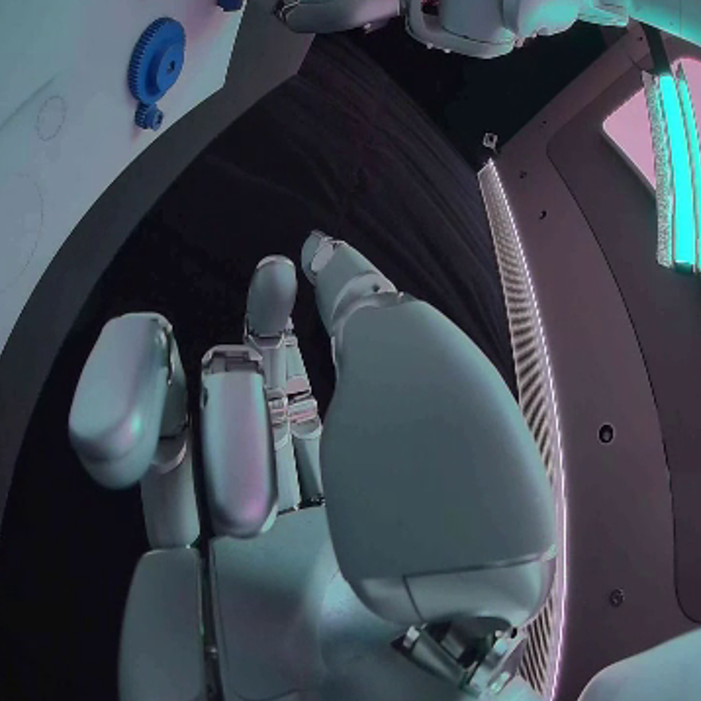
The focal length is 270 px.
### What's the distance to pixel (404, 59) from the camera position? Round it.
2.0 m

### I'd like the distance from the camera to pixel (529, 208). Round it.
1.8 m

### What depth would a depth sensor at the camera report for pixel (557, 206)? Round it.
1.5 m

